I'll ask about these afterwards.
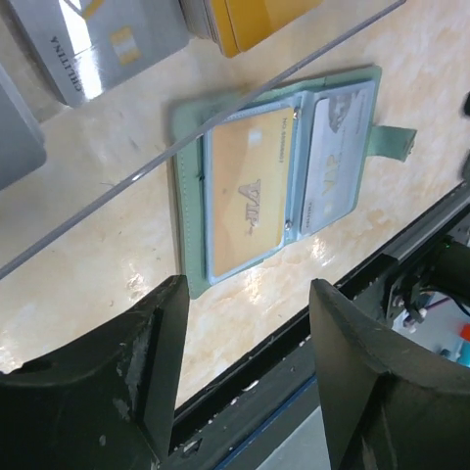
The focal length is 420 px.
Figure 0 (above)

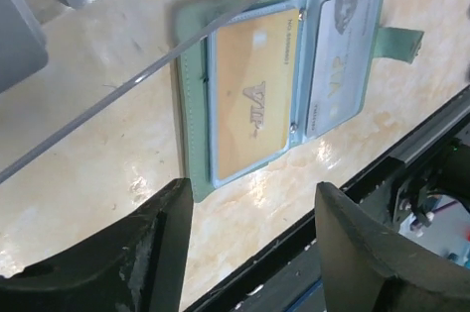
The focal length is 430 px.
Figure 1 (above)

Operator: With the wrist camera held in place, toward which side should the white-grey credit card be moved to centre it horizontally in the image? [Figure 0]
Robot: left
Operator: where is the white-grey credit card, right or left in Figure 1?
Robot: right
